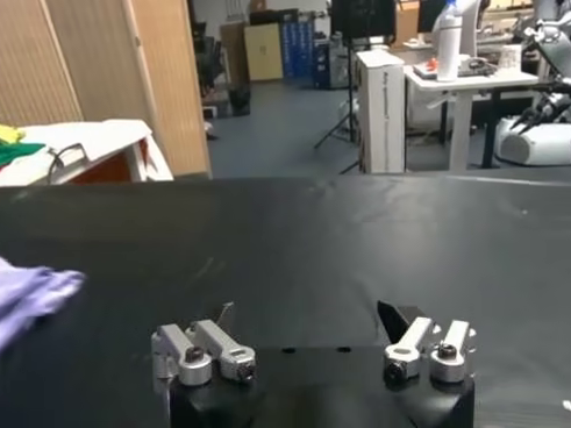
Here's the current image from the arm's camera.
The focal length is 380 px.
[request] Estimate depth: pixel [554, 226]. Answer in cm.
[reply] 42.6 cm
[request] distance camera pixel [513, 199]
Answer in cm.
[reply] 49.1 cm
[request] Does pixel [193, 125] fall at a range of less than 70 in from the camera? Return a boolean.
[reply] False
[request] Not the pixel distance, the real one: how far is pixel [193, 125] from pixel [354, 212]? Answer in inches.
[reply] 92.0 in
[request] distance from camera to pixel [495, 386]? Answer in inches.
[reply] 10.1 in
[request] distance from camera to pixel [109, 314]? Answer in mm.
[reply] 374 mm
